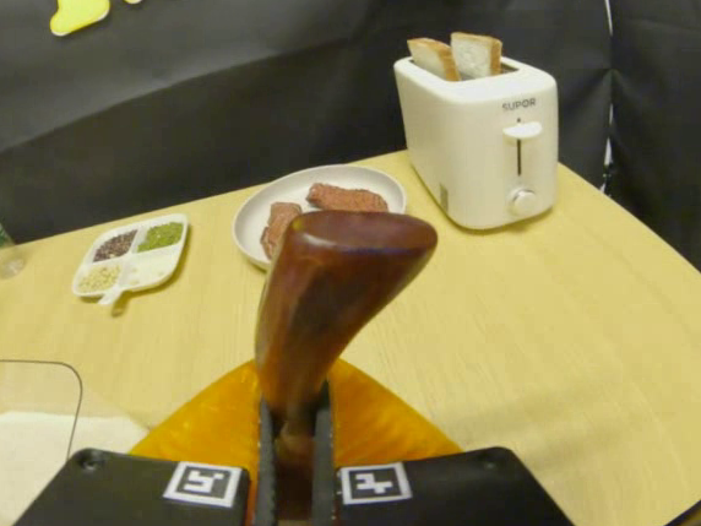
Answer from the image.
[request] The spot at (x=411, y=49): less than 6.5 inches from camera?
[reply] no
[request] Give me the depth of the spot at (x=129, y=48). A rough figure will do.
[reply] approx. 18 inches
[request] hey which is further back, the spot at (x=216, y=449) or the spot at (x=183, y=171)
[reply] the spot at (x=183, y=171)
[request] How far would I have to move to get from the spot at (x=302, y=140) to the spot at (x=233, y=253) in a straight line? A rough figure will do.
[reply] approx. 11 inches
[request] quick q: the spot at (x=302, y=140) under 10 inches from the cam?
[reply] no
